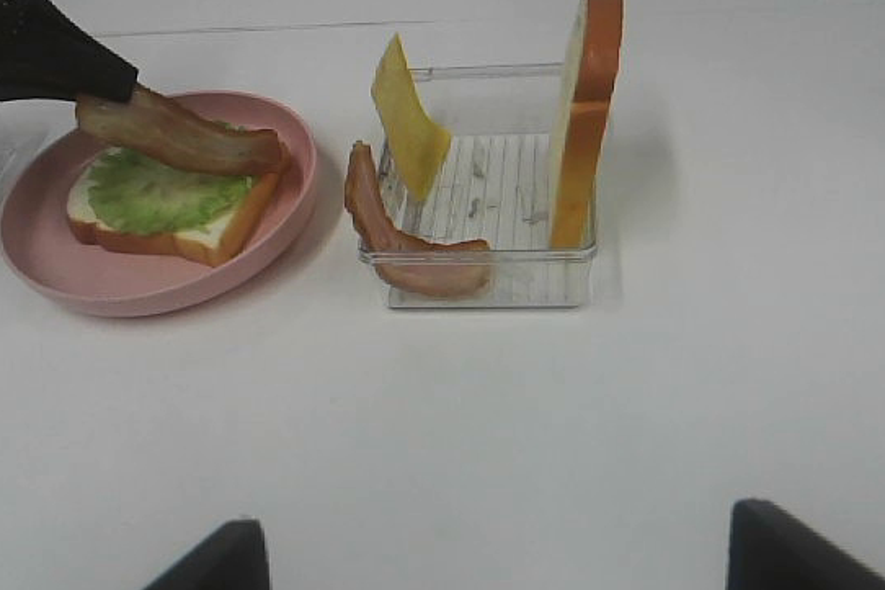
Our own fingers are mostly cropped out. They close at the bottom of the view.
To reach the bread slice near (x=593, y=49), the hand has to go right.
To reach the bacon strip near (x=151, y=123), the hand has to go left.
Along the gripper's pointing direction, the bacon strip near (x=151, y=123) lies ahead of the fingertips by 39.3 cm.
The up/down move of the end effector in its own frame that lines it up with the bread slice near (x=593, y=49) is 6.8 cm up.
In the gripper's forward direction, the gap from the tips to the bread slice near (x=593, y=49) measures 33.7 cm.
